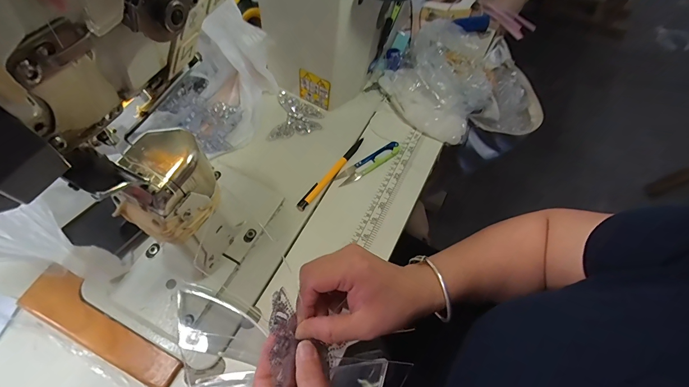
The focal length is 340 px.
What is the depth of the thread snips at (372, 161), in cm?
47.8
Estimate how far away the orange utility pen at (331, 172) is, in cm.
46.6
